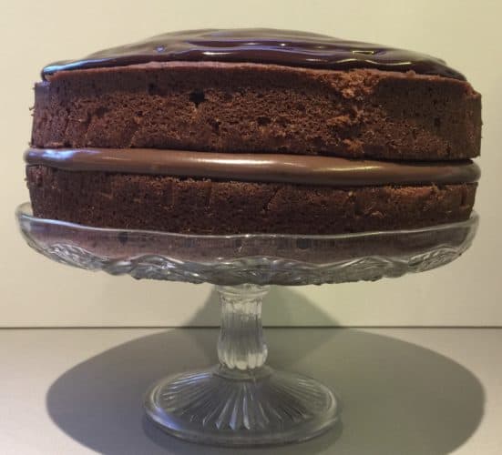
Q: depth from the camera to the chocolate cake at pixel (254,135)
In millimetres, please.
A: 460
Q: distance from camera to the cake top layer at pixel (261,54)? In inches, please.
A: 18.0
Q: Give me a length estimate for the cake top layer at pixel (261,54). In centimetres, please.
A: 19.9
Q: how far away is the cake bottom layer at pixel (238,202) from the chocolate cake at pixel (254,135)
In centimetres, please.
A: 3.2
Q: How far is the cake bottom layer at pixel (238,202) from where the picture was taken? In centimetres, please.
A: 46.0
